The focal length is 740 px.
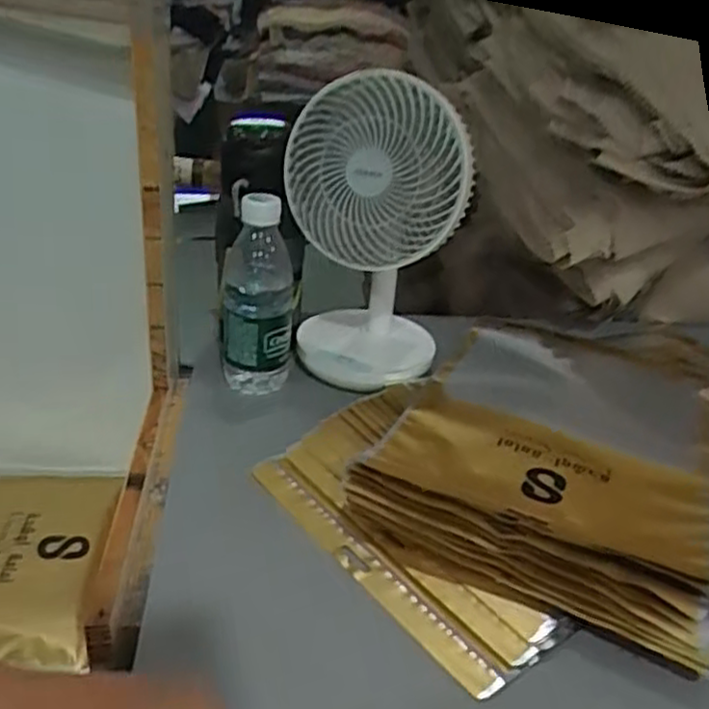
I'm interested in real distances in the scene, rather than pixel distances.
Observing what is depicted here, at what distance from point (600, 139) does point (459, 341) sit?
0.778 ft

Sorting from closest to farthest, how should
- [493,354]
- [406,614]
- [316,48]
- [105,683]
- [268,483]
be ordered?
[105,683], [406,614], [268,483], [493,354], [316,48]

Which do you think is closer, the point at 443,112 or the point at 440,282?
the point at 443,112

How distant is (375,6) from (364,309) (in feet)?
6.839

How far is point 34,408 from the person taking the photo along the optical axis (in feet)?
2.484

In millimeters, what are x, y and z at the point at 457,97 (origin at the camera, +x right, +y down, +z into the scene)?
(131, -327, 944)

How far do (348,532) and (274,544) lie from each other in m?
0.129

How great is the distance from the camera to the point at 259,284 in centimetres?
65.4

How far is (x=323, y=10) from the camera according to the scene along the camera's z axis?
231.1cm

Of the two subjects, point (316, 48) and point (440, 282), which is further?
point (316, 48)

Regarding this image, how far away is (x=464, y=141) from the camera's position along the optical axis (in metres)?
0.595

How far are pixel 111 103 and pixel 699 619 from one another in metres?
0.560

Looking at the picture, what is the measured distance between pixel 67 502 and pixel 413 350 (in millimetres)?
357

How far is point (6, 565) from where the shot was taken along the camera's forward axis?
0.624 meters

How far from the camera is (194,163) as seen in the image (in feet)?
2.529

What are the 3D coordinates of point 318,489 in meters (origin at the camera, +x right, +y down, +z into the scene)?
(-0.027, 0.101, 0.556)

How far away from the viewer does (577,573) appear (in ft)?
1.499

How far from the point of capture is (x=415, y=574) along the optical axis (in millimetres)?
493

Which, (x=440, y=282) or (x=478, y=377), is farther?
(x=440, y=282)

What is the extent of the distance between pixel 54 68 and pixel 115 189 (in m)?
0.160

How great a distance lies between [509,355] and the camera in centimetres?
72.6

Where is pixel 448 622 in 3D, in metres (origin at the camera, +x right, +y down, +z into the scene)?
(0.058, 0.165, 0.456)

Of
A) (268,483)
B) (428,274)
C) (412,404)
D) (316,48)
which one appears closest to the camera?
(268,483)
